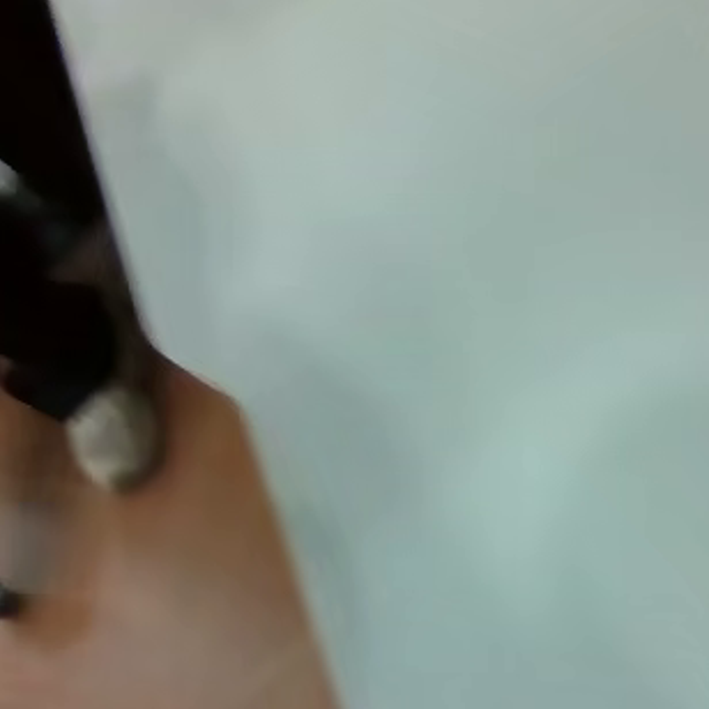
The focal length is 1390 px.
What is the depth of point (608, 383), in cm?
36.5
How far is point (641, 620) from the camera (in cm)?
33.6
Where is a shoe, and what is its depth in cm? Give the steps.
Position in the image: (116, 429)
Endpoints: (90, 396), (144, 476)
Size in pixels = sqrt((144 - 90)**2 + (476 - 396)**2) = 97 px
True size ~ 13.5 cm
Distance from the camera = focal length * true size / size in pixels = 1390 * 13.5 / 97 = 193.5 cm
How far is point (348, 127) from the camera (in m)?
0.461
